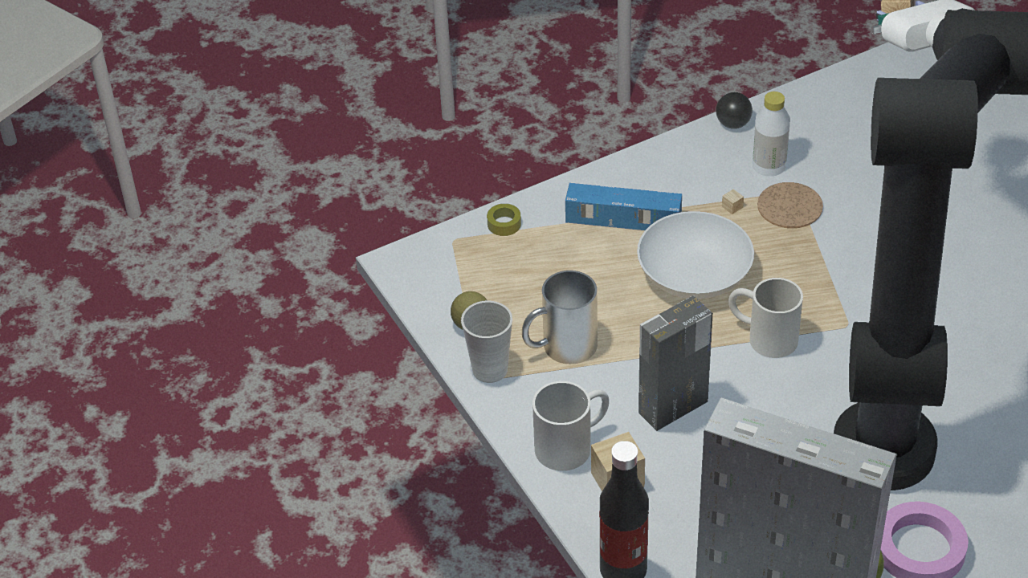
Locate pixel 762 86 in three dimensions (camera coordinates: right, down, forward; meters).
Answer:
(0.538, -0.439, 4.205)

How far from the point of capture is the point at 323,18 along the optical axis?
4.423 metres

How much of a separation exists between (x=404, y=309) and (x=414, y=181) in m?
1.275

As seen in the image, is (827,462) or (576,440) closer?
(827,462)

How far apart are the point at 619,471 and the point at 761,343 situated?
464 millimetres

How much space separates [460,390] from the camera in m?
2.669

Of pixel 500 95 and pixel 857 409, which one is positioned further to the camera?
pixel 500 95

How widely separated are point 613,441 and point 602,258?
399mm

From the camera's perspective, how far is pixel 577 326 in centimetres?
264.1

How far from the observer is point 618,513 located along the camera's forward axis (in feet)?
7.642

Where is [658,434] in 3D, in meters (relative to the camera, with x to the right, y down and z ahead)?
(0.193, 0.195, 2.602)

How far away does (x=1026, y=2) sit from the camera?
4.376 m

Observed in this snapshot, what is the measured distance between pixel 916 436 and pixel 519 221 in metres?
0.689

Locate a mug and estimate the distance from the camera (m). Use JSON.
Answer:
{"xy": [566, 318], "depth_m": 2.629}

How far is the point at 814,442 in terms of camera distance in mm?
2181

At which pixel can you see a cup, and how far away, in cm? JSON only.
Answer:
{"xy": [487, 339], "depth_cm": 259.7}

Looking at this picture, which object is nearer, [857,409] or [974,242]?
[857,409]

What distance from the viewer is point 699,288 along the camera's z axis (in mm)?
2782

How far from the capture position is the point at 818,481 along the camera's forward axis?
2.172 metres
